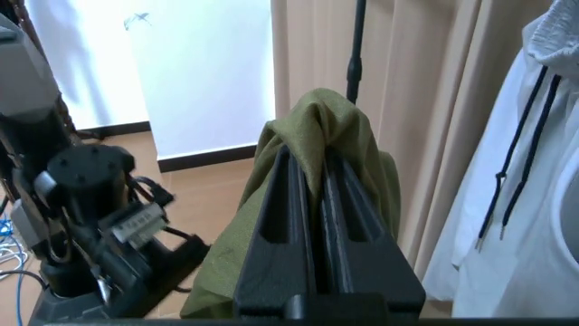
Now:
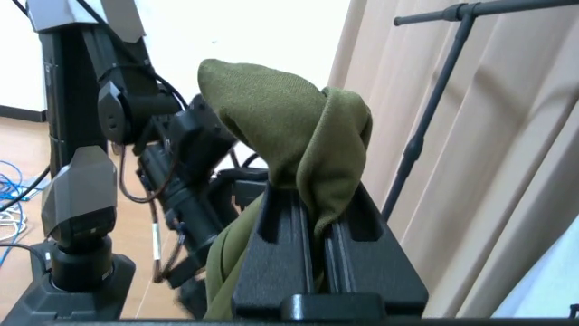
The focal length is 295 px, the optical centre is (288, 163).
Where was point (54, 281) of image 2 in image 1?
[56, 292]
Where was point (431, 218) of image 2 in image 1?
[391, 131]
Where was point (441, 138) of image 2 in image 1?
[382, 51]
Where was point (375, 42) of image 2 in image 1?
out of view
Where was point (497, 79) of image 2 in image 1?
out of view
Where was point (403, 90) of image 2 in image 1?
[337, 12]
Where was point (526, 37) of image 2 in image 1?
out of view
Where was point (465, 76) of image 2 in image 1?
out of view
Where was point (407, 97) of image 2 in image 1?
[341, 19]
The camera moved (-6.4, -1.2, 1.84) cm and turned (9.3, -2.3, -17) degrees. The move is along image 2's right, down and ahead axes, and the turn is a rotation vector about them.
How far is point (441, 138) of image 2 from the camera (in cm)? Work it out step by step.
Match in image 1: (382, 51)
Lens distortion: small
Without the rotation = (382, 51) rotated by (-9.3, 2.3, 17) degrees = (412, 134)
Parallax in x = 412 - 441 = -29 px
Pixels from centre = 412 - 288 = 124 px
Depth = (focal length * move right - pixels from centre * move ahead) / parallax = (295 * (-6.4) - 124 * 1.84) / (-29) = (-1888 - 228.16) / (-29) = -2116.16 / (-29) = 73.0 cm
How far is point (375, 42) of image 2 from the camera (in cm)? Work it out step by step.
Match in image 1: out of view, so can't triangulate
Depth by eye ≈ 100.7 cm
